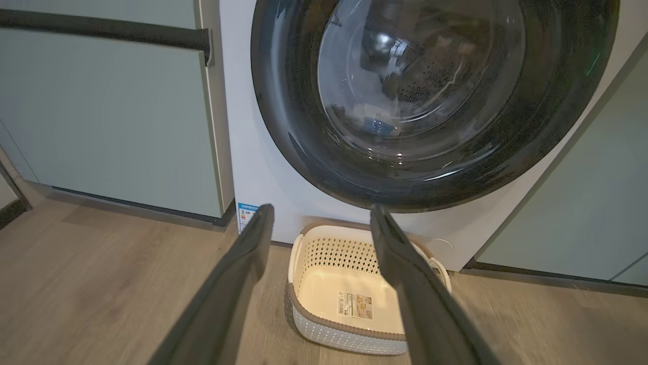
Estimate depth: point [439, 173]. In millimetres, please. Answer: Somewhere near 417 mm.
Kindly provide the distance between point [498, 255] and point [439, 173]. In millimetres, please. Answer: Looks like 333 mm.
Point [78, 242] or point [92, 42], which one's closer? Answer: Going with point [92, 42].
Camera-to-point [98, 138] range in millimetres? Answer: 492 mm.
